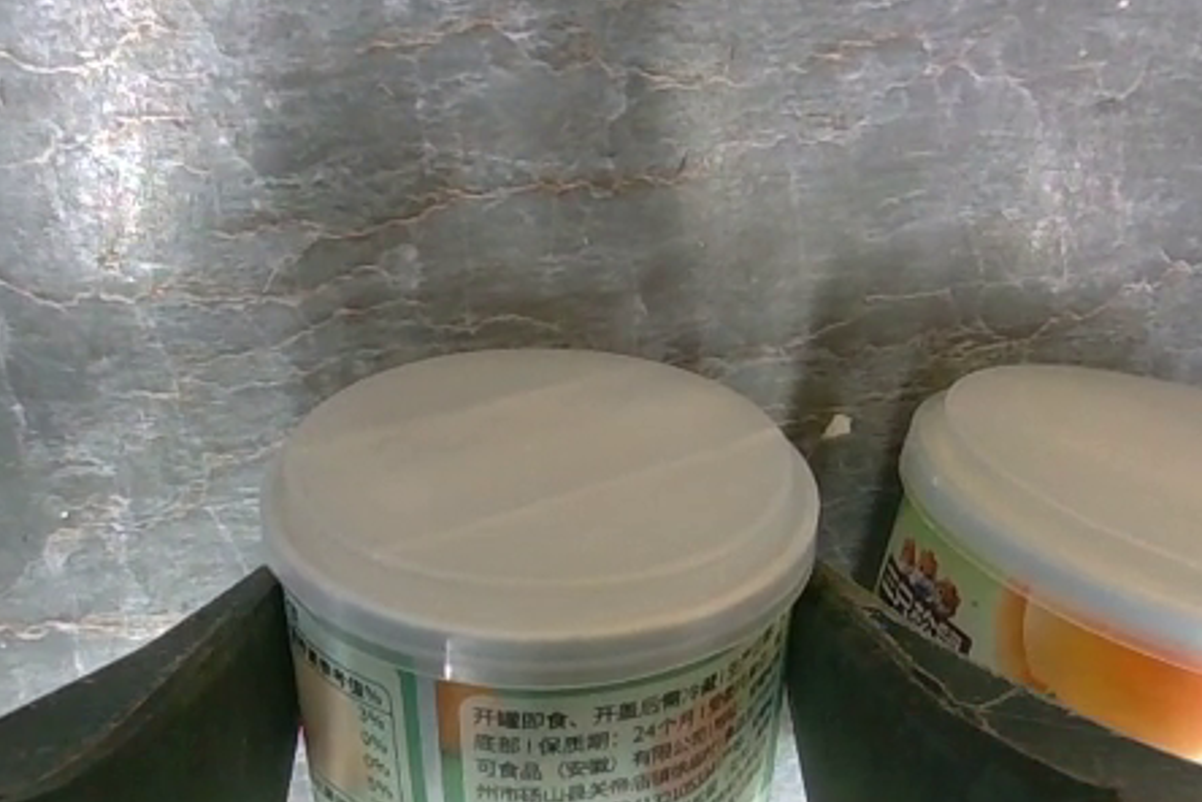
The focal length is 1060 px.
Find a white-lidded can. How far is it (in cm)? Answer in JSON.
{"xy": [542, 556], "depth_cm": 11.4}
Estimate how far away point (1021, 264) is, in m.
0.16
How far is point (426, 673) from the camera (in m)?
0.11
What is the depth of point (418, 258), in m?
0.15
